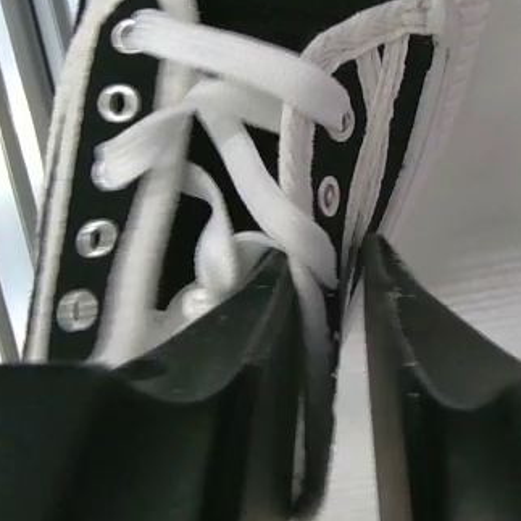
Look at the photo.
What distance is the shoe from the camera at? 129mm
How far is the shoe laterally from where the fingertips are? left by 15mm
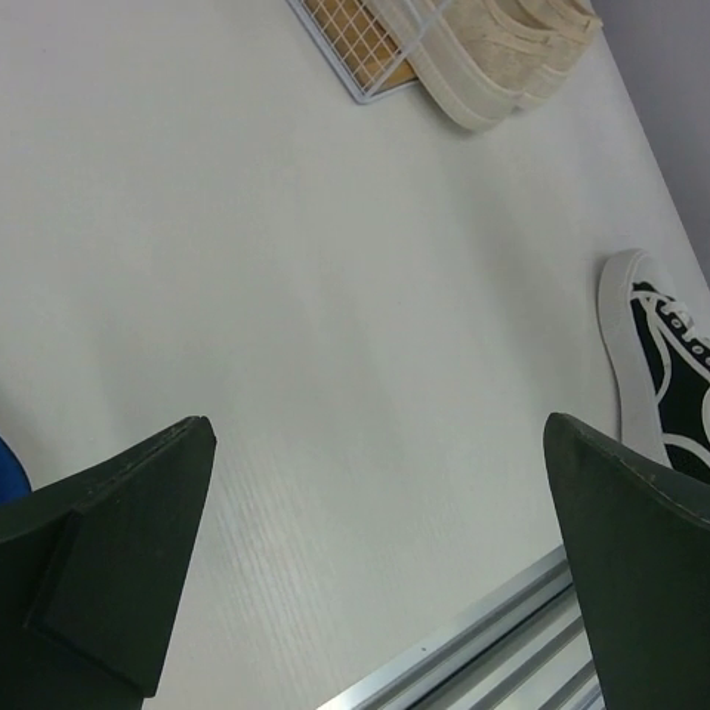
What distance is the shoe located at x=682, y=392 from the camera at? 465mm
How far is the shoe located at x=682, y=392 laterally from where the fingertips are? right by 248mm
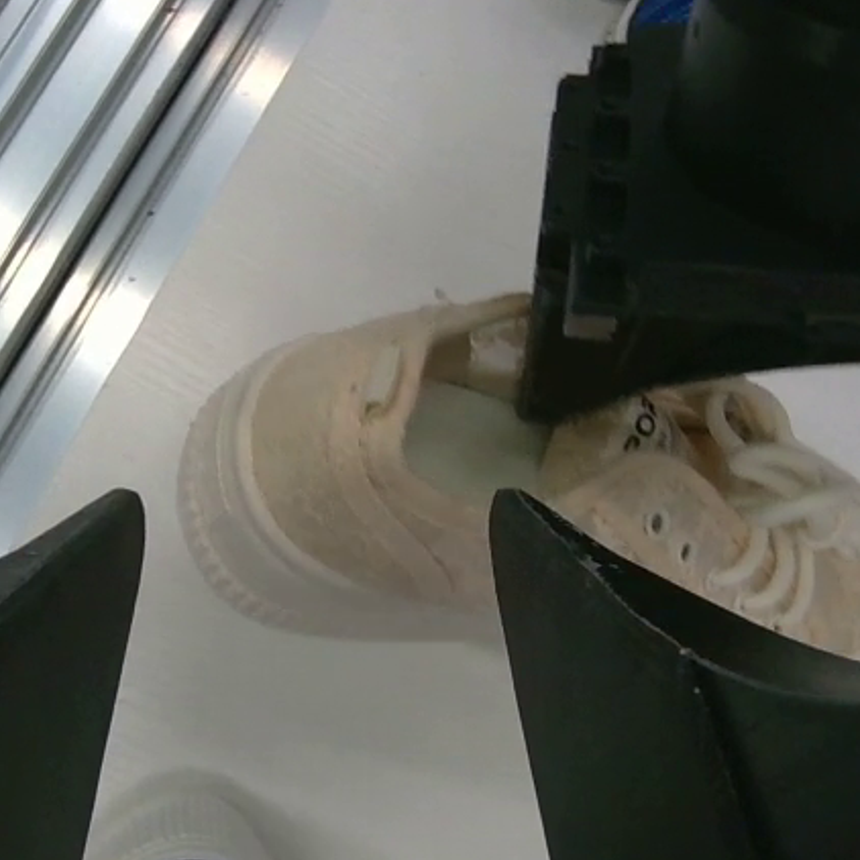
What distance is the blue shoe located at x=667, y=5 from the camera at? 348mm
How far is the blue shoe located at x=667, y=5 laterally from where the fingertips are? right by 151mm
